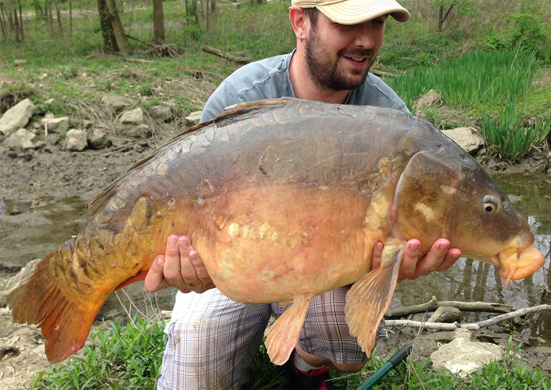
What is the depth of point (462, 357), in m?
2.658
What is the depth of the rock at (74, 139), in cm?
710.2
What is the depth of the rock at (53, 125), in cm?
738.7
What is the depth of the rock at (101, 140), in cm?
716.4
